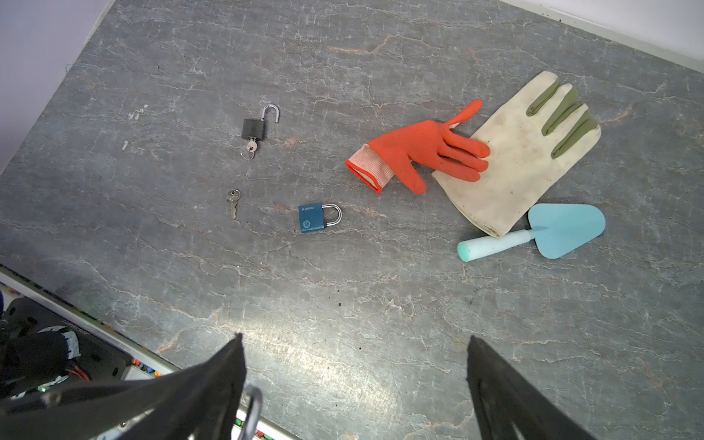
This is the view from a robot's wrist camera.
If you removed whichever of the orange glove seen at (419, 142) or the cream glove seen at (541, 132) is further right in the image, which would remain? The orange glove
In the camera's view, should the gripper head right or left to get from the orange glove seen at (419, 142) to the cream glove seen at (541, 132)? Right
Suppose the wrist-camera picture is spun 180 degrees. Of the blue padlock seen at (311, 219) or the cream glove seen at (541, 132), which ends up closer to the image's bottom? The cream glove
